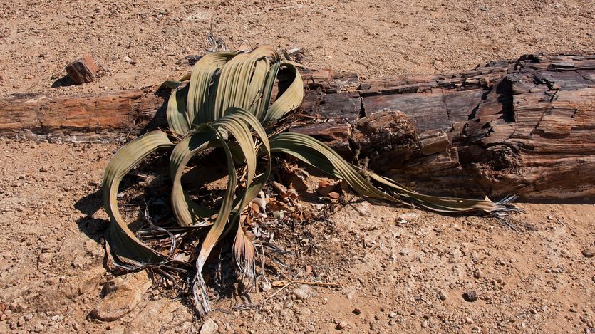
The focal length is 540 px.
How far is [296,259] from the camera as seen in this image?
9.02ft

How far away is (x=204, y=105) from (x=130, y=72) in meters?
1.90

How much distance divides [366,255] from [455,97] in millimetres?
1148

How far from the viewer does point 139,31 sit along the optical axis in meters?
5.38

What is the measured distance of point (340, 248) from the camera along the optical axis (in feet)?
9.19

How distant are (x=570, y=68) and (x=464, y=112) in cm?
72

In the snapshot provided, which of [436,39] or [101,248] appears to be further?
[436,39]

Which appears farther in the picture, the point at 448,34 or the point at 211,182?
the point at 448,34

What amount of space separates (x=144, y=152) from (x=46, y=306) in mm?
872

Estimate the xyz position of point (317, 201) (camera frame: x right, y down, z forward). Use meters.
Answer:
(0.11, 0.19, 3.06)

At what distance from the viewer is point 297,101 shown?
3.15 meters

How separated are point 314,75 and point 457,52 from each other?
2.02 metres

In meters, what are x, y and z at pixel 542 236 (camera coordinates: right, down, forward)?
(1.31, 0.37, 2.85)

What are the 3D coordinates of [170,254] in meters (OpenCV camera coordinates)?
(-0.61, 0.42, 2.61)

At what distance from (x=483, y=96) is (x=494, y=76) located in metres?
0.18

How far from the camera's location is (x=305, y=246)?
281 cm

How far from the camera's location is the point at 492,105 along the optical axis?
3.10 m

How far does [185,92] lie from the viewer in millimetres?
3320

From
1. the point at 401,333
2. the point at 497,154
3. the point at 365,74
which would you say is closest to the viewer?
the point at 401,333

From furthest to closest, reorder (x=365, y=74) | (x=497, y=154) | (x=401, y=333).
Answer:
(x=365, y=74) > (x=497, y=154) > (x=401, y=333)

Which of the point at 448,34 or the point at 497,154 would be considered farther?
the point at 448,34

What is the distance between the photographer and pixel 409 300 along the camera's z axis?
2.53 m

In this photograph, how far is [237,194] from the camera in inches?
116
